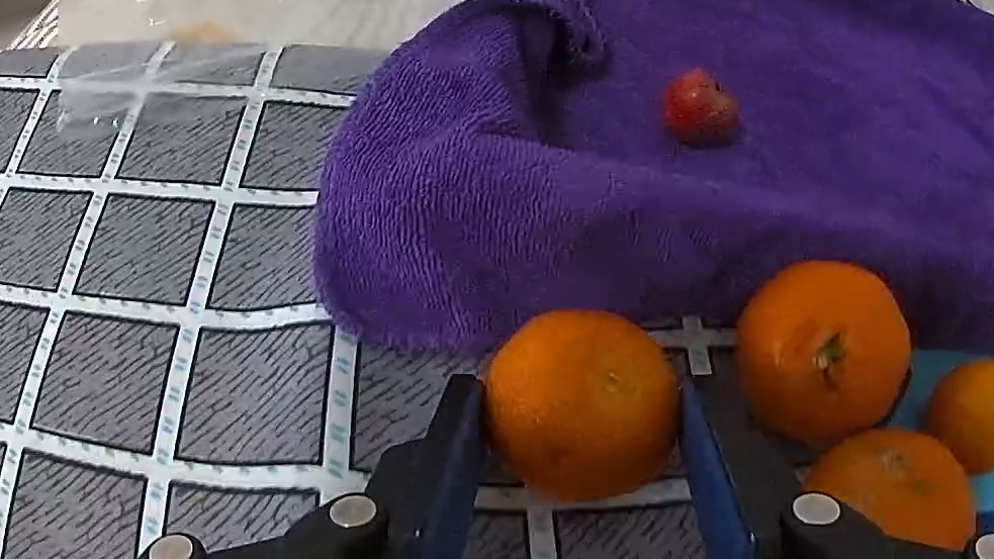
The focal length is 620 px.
Looking at the picture, what's the actual width of the orange seen at <582, 403>?
[A] 1.1 centimeters [B] 2.0 centimeters [C] 3.5 centimeters
=> [C] 3.5 centimeters
Please report the distance between the lens and the orange seen at <582, 403>.
[A] 10.4 centimeters [B] 21.3 centimeters
=> [A] 10.4 centimeters
Depth of the checked cloth seen at <87, 343> from the viewer?
[A] 24.8 centimeters [B] 11.6 centimeters
=> [B] 11.6 centimeters
